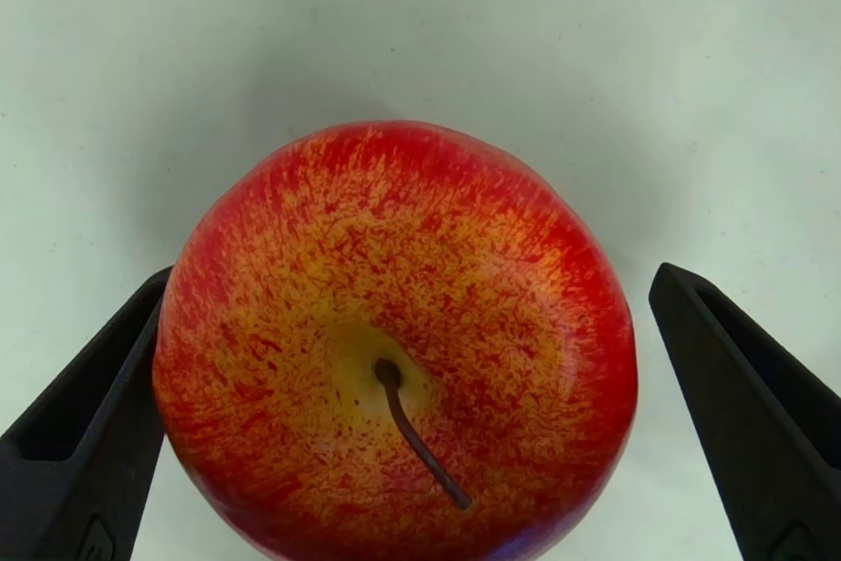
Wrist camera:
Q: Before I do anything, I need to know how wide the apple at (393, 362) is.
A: Probably around 68 millimeters.
